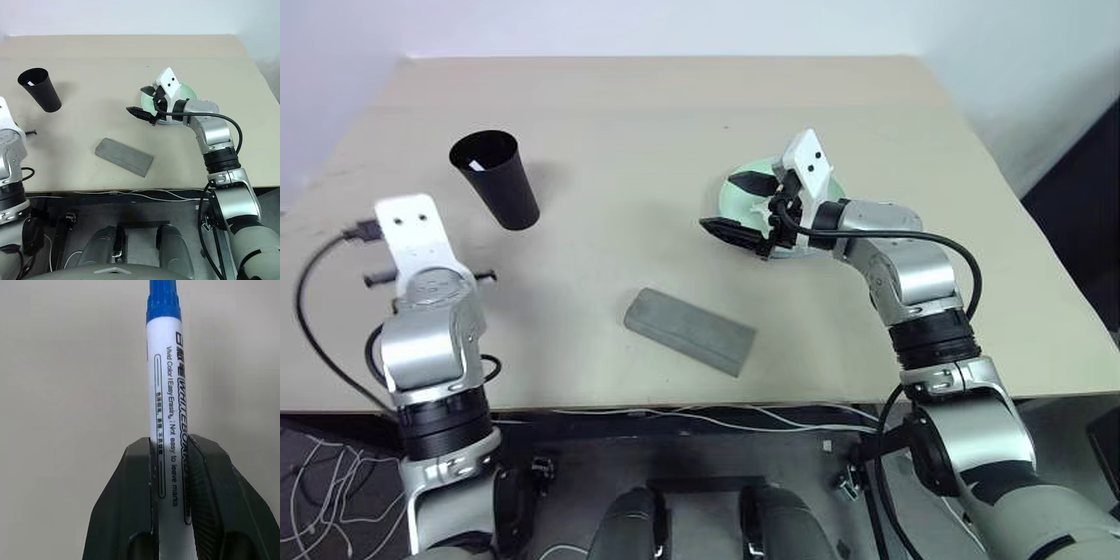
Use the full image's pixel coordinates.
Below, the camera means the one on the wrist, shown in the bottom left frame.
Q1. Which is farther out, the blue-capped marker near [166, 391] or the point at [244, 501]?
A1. the blue-capped marker near [166, 391]

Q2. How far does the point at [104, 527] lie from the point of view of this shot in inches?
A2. 2.4 inches

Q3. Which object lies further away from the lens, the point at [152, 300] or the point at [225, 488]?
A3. the point at [152, 300]

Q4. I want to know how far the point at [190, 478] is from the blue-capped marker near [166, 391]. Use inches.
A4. 1.1 inches

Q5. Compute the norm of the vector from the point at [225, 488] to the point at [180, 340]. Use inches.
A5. 2.1 inches

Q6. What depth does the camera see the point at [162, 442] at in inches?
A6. 3.5 inches

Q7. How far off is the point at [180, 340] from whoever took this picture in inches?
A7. 3.7 inches

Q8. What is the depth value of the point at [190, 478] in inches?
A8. 3.3 inches

